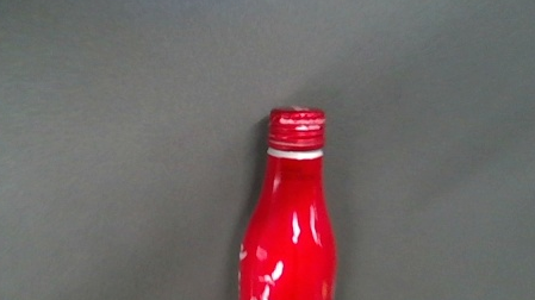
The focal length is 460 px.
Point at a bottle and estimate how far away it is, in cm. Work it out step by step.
Pixel: (287, 252)
Edges: (238, 275), (334, 277)
Size in the image = √((334 - 238)² + (277 - 275)²) = 96 px
True size ≈ 5.0 cm
Distance from the camera = focal length · true size / size in the image = 460 · 5.0 / 96 = 24.0 cm
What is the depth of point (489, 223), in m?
0.278
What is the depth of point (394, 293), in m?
0.288
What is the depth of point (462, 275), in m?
0.288
